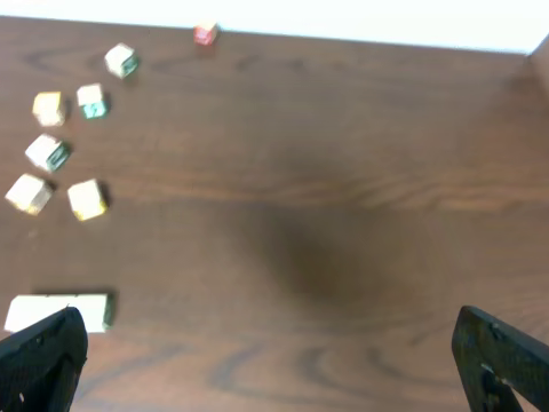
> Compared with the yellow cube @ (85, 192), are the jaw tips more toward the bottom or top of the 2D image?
bottom
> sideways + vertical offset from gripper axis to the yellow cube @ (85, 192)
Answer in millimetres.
215 to the left; 100 down
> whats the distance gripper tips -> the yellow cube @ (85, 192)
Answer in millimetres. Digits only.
411
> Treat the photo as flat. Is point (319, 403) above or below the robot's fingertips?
below
